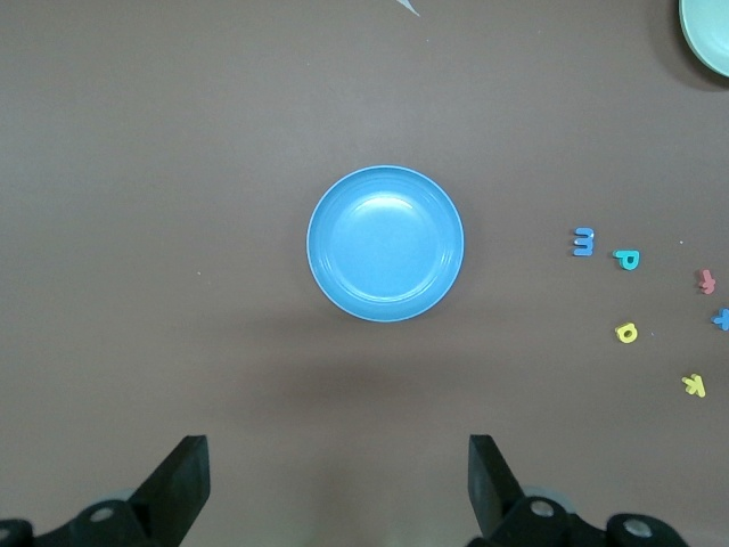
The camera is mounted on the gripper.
> How far apart are the spot at pixel (456, 323) and the blue plate located at (385, 242) in real space, point to point? A rough figure will do.
0.15 m.
> How far apart are the spot at pixel (473, 137) and the spot at pixel (144, 111) in real space, point to point? A rough figure will do.
0.42 m.
> How far apart are the spot at pixel (696, 431) and the spot at pixel (357, 47) in real space, point to point? A rough figure will do.
0.70 m.
> How far apart are the spot at pixel (521, 197) and the spot at pixel (287, 39) in real space, point to point? A rough figure will do.
0.35 m.
> Where along the depth axis is the spot at pixel (696, 431), counting from the camera? A rough figure will do.
0.62 m.
